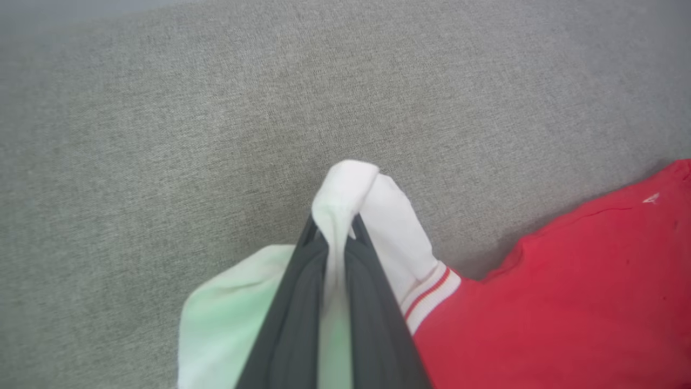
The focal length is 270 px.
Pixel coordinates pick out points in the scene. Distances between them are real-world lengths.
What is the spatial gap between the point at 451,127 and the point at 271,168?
0.131m

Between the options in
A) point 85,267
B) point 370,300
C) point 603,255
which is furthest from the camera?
point 603,255

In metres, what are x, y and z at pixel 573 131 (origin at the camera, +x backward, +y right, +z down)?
(-0.216, 0.193, -0.045)

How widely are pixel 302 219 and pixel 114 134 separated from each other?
4.88 inches

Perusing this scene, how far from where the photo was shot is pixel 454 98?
201mm

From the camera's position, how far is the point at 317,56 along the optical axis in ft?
0.633

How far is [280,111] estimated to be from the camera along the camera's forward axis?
17.6 centimetres

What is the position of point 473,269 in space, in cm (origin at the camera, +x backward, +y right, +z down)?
(-17.4, 8.6, 5.6)

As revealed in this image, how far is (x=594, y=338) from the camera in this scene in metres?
0.177

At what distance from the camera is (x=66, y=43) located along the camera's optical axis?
170 millimetres

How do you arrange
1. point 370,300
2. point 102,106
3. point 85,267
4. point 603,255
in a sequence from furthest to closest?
point 603,255 → point 102,106 → point 85,267 → point 370,300

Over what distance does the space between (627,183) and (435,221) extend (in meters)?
0.189

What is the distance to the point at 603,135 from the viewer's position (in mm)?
222

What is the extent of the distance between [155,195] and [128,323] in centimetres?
7.0

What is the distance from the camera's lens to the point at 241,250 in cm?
15.2

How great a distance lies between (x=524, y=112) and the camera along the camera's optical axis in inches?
8.30

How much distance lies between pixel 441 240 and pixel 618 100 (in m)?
0.233

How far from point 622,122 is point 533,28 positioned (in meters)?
0.118

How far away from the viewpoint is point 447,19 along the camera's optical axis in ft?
0.735

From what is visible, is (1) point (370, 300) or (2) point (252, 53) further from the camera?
(2) point (252, 53)

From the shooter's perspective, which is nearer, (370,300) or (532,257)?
(370,300)

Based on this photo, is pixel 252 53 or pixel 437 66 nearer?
pixel 252 53

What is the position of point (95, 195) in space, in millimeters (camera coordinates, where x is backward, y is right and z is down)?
(-147, -141, 7)
